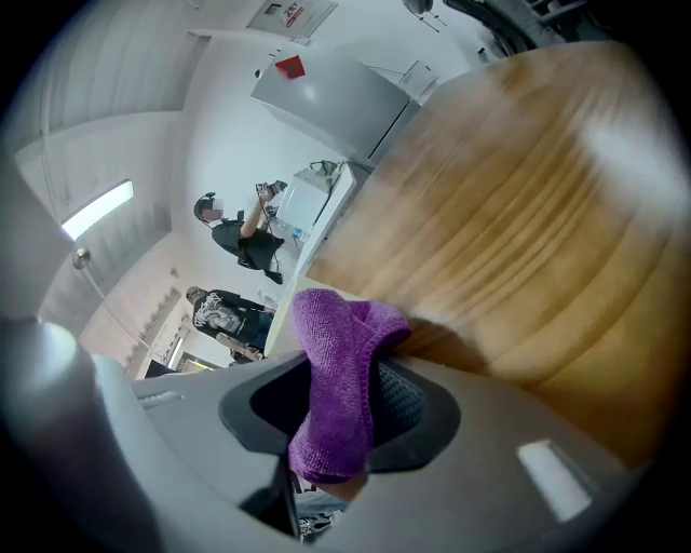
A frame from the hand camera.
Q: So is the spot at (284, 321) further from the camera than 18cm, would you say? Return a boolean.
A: False
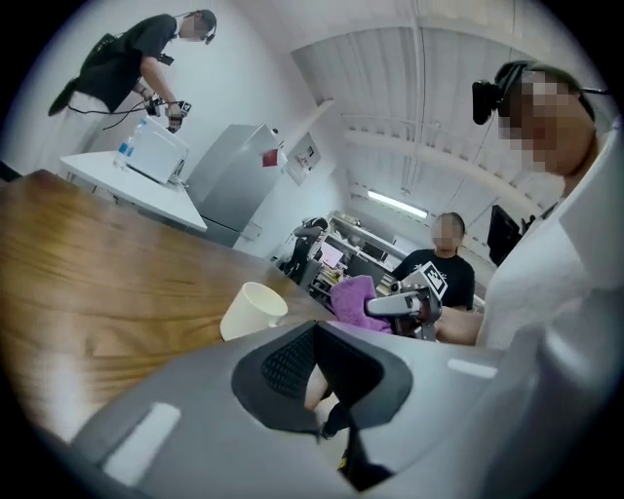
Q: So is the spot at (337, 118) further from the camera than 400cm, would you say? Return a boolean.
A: False
